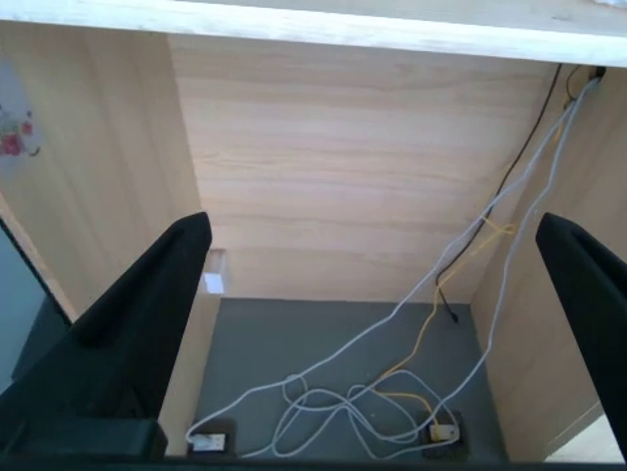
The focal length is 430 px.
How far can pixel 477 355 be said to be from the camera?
116.0cm

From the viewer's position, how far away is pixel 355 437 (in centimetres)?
103.1

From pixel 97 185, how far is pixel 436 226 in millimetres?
750

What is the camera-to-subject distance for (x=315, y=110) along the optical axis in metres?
0.861

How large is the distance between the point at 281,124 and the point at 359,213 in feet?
0.937

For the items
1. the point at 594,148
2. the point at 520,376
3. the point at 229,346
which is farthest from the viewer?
the point at 229,346

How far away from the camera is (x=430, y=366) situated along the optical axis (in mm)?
1139

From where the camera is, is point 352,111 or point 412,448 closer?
point 352,111

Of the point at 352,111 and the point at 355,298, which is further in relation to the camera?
the point at 355,298

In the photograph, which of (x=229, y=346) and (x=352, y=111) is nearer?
(x=352, y=111)

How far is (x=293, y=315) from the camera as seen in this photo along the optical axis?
1.240 meters

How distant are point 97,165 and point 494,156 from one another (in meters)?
0.740

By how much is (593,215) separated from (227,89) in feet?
2.263

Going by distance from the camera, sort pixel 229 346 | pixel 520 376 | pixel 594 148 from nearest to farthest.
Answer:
pixel 594 148, pixel 520 376, pixel 229 346

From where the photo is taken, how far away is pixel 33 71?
448mm

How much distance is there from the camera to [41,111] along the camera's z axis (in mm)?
461

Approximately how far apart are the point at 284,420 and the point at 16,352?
2.305 ft

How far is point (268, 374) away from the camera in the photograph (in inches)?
44.41

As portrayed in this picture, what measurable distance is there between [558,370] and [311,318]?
2.060 ft

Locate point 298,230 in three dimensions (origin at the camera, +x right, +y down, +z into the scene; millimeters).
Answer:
(-34, -9, 1087)

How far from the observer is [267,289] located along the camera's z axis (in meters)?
1.248

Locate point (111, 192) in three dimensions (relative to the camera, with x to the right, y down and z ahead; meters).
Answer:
(-0.264, -0.055, 0.611)

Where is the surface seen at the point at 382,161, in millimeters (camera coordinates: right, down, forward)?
(147, -155, 939)
